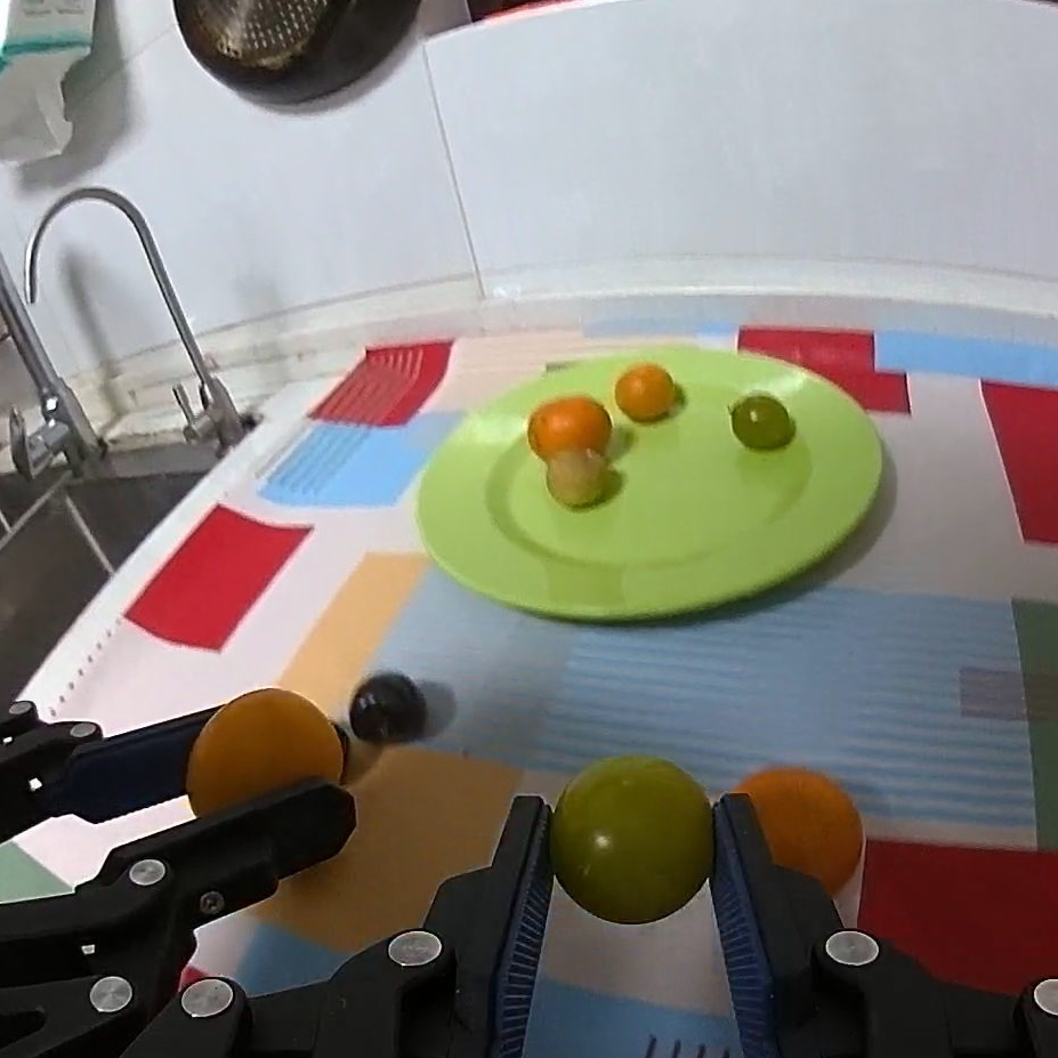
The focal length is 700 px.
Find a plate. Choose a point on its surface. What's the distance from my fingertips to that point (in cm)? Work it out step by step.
Where the fingertips would meet: at (636, 820), depth ≈ 12.9 cm
Plate: at (705, 524), depth ≈ 30.1 cm
Ahead = object depth − fingertip depth = 30.1 − 12.9 = 17.2 cm
Right of the fingertips ≈ 3.2 cm
Down from the fingertips ≈ -8.1 cm
Straight-line distance = √(ahead² + right² + down²) = √(17.2² + 3.2² + (-8.1)²) = 19.3 cm
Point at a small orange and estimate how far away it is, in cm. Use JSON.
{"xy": [806, 812], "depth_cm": 16.8}
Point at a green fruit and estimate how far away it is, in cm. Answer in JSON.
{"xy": [629, 828], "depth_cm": 10.7}
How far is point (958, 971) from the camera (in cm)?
16.2
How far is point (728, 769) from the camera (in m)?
0.221
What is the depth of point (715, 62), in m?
0.310
